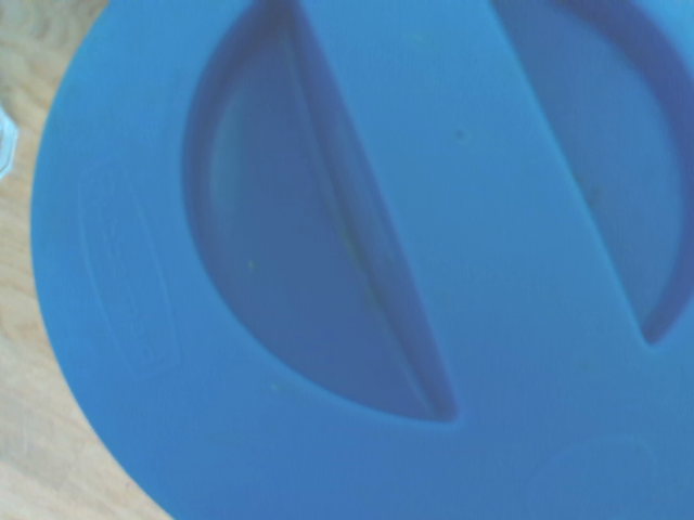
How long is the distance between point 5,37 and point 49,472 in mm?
240

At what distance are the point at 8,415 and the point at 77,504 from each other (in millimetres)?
56

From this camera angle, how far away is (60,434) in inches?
12.78

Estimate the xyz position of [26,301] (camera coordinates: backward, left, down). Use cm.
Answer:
(-34.1, 16.5, 2.4)

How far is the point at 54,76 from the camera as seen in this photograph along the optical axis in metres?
0.370

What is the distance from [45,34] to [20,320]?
16.3cm

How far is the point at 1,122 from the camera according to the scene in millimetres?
361

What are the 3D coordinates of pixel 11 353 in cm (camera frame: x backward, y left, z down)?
(-33.4, 17.0, 5.0)

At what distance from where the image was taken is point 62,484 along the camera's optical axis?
0.319 m

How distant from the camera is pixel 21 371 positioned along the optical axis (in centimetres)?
33.2

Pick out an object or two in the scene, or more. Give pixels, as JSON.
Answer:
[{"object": "blue lid", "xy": [358, 272]}]

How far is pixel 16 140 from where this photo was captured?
14.19 inches

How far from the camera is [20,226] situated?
0.350m

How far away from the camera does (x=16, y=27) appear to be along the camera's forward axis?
14.82 inches
